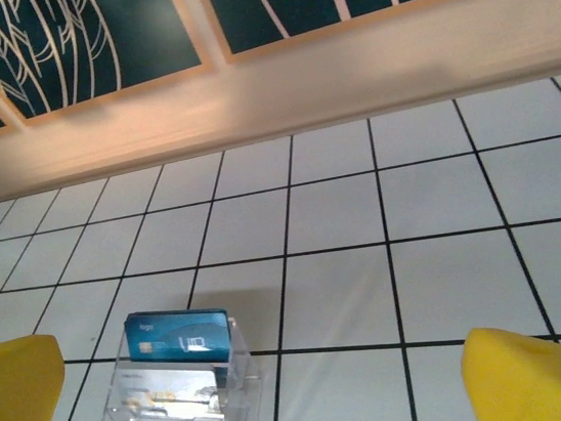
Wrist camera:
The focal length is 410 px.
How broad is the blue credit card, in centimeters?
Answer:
3.8
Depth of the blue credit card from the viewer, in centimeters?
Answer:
30.4
